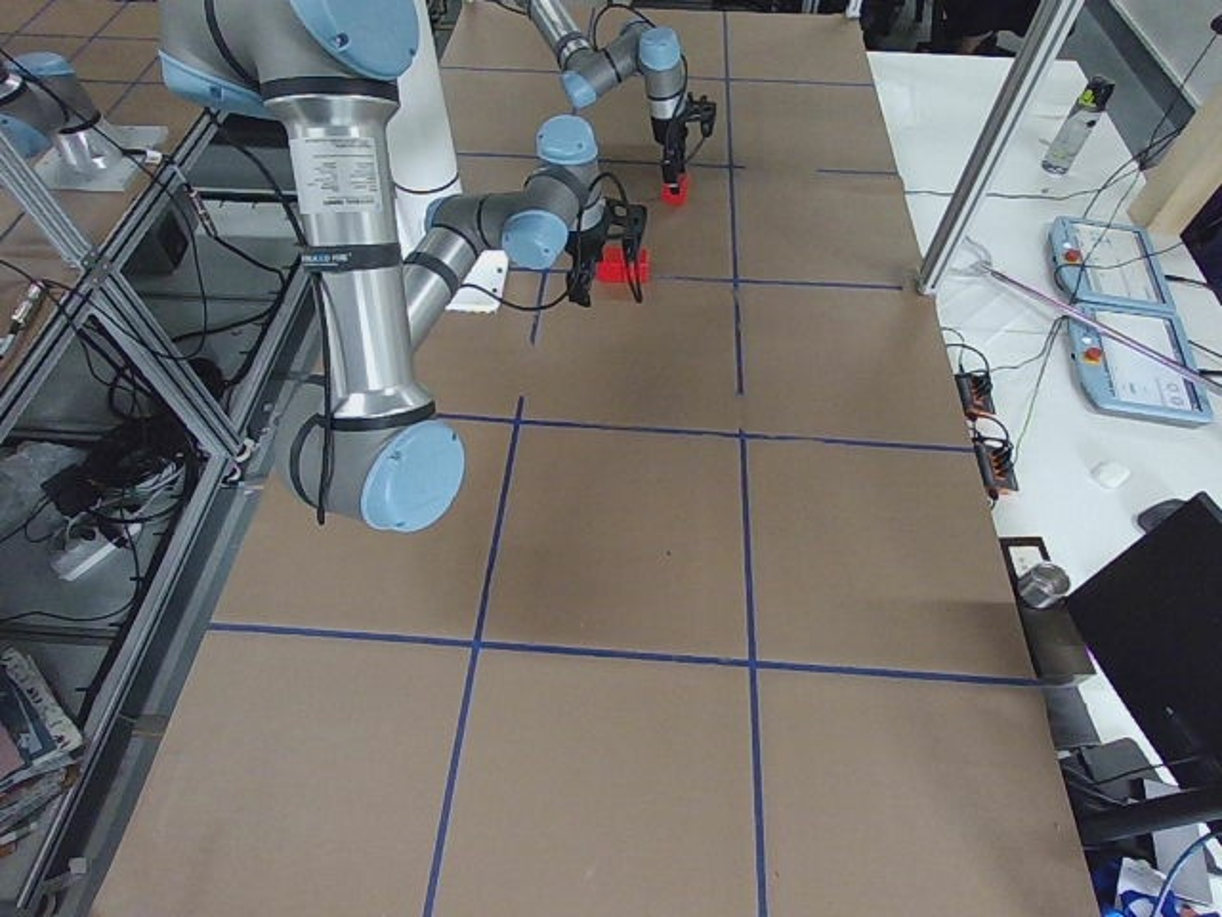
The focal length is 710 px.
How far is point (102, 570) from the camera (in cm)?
187.5
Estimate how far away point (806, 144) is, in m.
1.764
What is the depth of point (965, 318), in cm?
155.5
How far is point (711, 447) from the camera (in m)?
1.226
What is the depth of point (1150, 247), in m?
1.674
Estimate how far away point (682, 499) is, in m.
1.164
